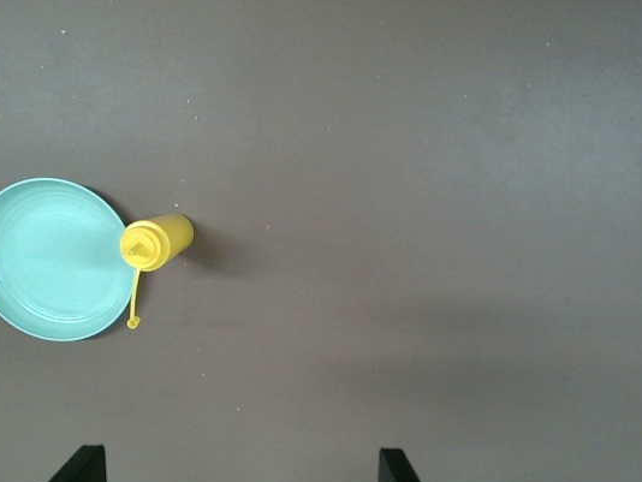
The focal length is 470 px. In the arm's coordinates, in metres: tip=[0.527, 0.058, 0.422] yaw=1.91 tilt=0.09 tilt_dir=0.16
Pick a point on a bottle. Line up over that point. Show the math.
Bottle: at (156, 243)
Spot straight below the gripper: (270, 270)
Gap right in the picture ~ -0.099 m
Gap up in the picture ~ 0.049 m
Picture right, in the arm's axes = (cos(yaw), sin(yaw)) = (cos(1.91), sin(1.91)) = (-0.333, 0.943)
Picture up, in the arm's axes = (-sin(yaw), cos(yaw)) = (-0.943, -0.333)
Move = gap right * picture right + gap up * picture up = -0.099 * (-0.333, 0.943) + 0.049 * (-0.943, -0.333) = (-0.013, -0.110) m
Target = tip + move = (0.527, 0.058) + (-0.013, -0.110) = (0.514, -0.052) m
Length of the move = sqrt((-0.013)**2 + (-0.110)**2) = 0.111 m
Lined up before moving (within 0.02 m)? 0.111 >= 0.02, so no
